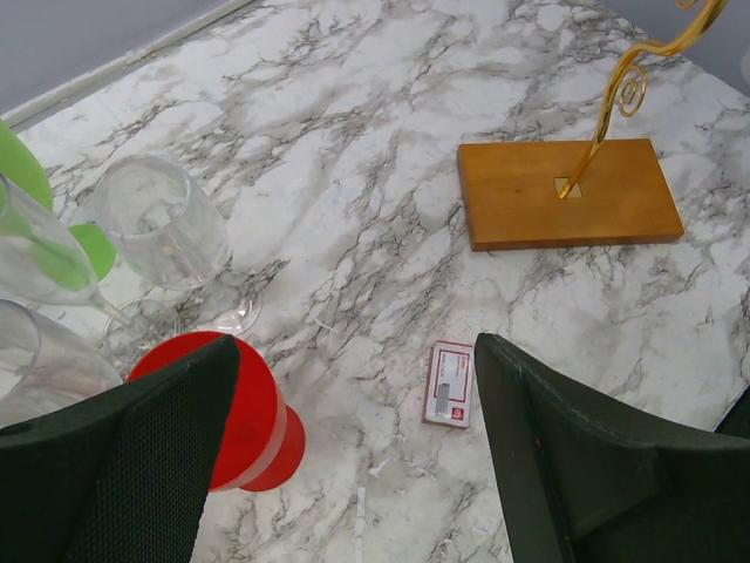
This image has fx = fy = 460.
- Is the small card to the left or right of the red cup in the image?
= right
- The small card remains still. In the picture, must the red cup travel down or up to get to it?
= up
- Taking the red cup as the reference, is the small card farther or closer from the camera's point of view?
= farther
